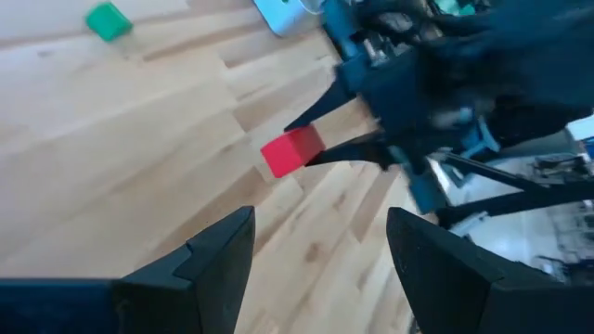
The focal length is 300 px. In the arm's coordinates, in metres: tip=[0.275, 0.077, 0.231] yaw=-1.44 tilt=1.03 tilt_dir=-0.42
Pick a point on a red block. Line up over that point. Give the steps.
Red block: at (293, 148)
Where the gripper would land: (132, 282)
Error right in the picture ≈ 0.051 m
Error up in the picture ≈ 0.086 m
Picture right, in the arm's axes = (cos(yaw), sin(yaw)) = (cos(-1.44), sin(-1.44)) = (0.130, -0.991)
Picture up, in the arm's axes = (-sin(yaw), cos(yaw)) = (0.991, 0.130)
Move = error right · picture right + error up · picture up = 0.051 · (0.130, -0.991) + 0.086 · (0.991, 0.130) = (0.092, -0.039) m
New position = tip + move = (0.275, 0.077) + (0.092, -0.039) = (0.367, 0.038) m
Distance to move = √(0.092² + (-0.039)²) = 0.100 m
Lined up already (within 0.02 m)? 0.100 ≥ 0.02, so no
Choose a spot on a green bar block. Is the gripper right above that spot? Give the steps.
Green bar block: at (106, 19)
Where the gripper would land: (132, 282)
Error right in the picture ≈ -0.095 m
Error up in the picture ≈ 0.259 m
Picture right, in the arm's axes = (cos(yaw), sin(yaw)) = (cos(-1.44), sin(-1.44)) = (0.130, -0.991)
Picture up, in the arm's axes = (-sin(yaw), cos(yaw)) = (0.991, 0.130)
Move = error right · picture right + error up · picture up = -0.095 · (0.130, -0.991) + 0.259 · (0.991, 0.130) = (0.244, 0.128) m
New position = tip + move = (0.275, 0.077) + (0.244, 0.128) = (0.519, 0.205) m
Distance to move = √(0.244² + 0.128²) = 0.276 m
Lined up (within 0.02 m)? 0.276 ≥ 0.02, so no
